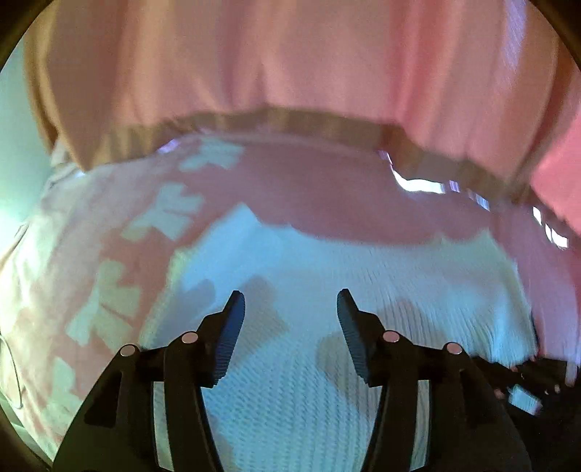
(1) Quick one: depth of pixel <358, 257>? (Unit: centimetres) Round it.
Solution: Roughly 23 centimetres from the viewpoint.
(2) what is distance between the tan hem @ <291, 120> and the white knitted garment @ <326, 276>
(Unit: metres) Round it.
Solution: 0.28 metres or so.
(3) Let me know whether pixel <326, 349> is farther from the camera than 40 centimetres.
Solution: No.
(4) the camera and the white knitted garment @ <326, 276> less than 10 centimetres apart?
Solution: No.
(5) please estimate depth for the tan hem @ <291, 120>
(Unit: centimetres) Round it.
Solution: 35 centimetres or so.
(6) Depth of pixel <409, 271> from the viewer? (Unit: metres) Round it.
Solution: The depth is 0.21 metres.
